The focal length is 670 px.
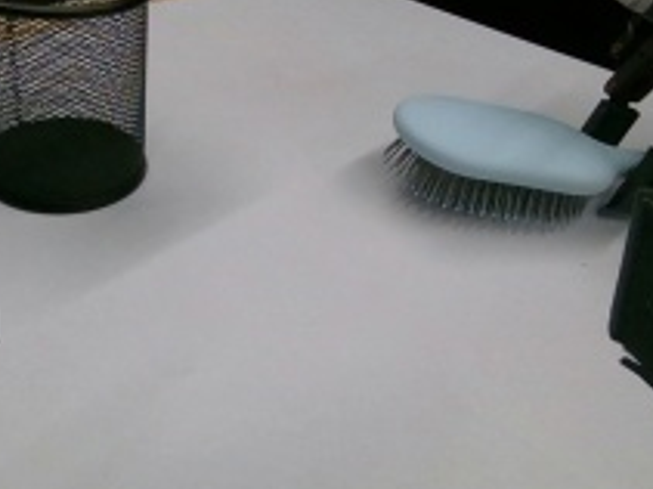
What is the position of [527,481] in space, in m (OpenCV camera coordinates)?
(0.067, 0.079, 0.236)

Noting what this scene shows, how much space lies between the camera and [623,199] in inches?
14.58

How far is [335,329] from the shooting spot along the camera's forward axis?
0.907 ft

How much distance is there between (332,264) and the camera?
310 mm

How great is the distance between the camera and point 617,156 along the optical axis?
36.0cm

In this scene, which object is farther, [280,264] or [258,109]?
[258,109]

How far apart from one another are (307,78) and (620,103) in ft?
0.64

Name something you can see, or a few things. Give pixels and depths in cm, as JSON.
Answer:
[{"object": "cup", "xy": [51, 75], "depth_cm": 26.2}, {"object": "hairbrush", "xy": [499, 147], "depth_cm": 34.0}]

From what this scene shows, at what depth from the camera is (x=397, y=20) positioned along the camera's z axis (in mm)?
592

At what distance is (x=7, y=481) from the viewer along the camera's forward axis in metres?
0.20

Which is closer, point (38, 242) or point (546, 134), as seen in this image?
point (38, 242)

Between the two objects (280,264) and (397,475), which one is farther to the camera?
(280,264)

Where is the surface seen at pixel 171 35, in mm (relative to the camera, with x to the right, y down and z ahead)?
(-116, -157, 488)

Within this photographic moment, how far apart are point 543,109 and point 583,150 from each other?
0.14 metres

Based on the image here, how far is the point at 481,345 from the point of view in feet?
0.94

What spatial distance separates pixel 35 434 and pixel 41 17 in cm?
15.3

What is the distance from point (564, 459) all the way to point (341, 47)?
36.3 cm

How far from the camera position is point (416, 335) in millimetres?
283
